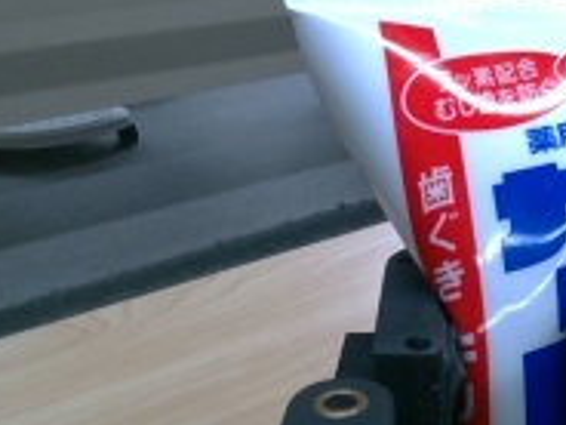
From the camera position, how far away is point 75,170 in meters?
1.831

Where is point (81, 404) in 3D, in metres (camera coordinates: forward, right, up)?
(0.387, -0.106, -0.105)

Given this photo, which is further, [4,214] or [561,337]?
[4,214]

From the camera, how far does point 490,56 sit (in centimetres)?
8.5

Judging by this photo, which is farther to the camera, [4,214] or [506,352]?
[4,214]

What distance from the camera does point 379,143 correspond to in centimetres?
8.9

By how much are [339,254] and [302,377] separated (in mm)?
119

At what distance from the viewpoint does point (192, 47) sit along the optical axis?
1385mm

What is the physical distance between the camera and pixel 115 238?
156.9 centimetres

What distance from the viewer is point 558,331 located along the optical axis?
0.277ft

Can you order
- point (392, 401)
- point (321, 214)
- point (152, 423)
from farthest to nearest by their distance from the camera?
point (321, 214)
point (152, 423)
point (392, 401)

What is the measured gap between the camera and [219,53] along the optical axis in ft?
4.636

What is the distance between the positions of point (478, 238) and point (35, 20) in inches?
51.10

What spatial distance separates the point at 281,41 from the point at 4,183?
0.804 meters

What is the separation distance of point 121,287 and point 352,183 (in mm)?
607

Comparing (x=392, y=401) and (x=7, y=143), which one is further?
(x=7, y=143)

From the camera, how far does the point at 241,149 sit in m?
1.873

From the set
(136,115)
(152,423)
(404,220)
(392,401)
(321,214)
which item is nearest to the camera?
(392,401)

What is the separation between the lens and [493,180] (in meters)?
0.084

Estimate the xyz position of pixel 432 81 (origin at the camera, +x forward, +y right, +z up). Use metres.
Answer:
(0.085, 0.019, 0.017)

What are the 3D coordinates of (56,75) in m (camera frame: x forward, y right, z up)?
(1.327, -0.389, 0.241)

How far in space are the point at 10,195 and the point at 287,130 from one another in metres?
0.702

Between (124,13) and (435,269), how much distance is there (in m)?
1.306
